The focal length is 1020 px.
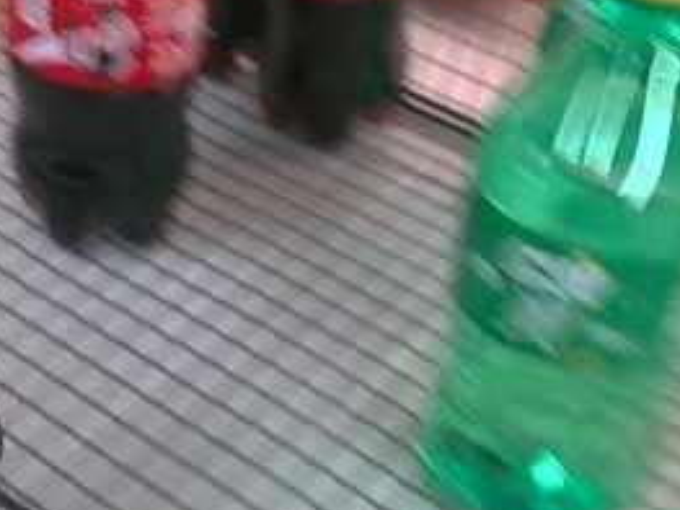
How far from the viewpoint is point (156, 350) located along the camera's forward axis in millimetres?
327

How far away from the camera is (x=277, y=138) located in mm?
435

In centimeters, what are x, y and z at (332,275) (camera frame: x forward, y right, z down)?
(37.2, -0.3, 0.8)

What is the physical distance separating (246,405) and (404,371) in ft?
0.184

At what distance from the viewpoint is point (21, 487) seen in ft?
0.896

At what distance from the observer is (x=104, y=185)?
32.8cm

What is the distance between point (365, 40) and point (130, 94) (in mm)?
109

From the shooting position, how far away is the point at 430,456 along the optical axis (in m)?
0.291

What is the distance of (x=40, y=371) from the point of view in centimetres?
31.0

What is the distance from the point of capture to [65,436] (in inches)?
11.47

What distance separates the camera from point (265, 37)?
0.391 m

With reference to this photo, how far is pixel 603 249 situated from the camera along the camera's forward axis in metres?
0.224

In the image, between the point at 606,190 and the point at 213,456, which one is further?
the point at 213,456

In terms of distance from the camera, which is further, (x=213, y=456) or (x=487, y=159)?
(x=213, y=456)

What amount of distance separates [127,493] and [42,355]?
0.203ft

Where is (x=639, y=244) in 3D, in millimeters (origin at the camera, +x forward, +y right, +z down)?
(224, 63, -2)

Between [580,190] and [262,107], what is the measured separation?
0.248 metres

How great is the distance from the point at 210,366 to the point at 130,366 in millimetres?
26

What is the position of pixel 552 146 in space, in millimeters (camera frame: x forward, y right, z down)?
(223, 44, -22)

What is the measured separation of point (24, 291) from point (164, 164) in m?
0.064
